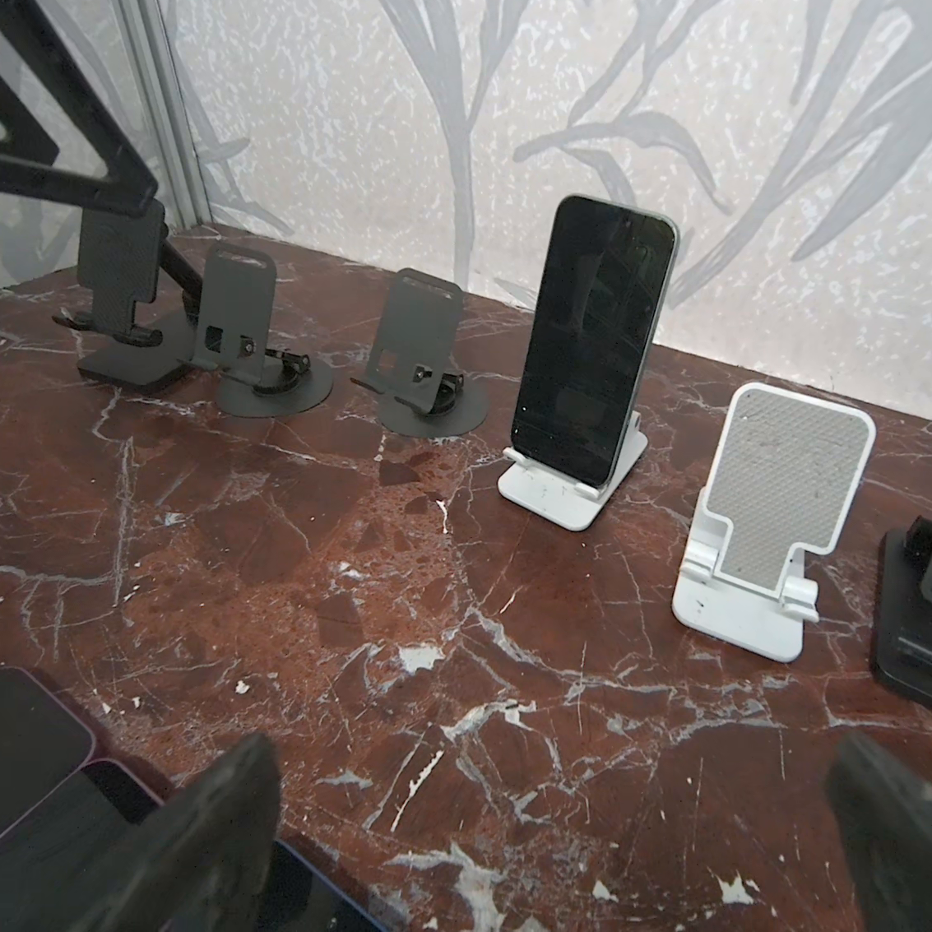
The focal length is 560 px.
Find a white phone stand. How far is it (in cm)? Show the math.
Location: (795, 447)
Opposite edges: (731, 643), (808, 396)
Span in the image = √((808 - 731)² + (643 - 396)²) = 259 px
Real span ≈ 12.2 cm
Depth = focal length × real span / span in the image = 560 × 12.2 / 259 = 26.4 cm
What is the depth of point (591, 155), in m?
0.522
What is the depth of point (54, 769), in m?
0.214
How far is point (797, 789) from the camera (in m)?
0.238
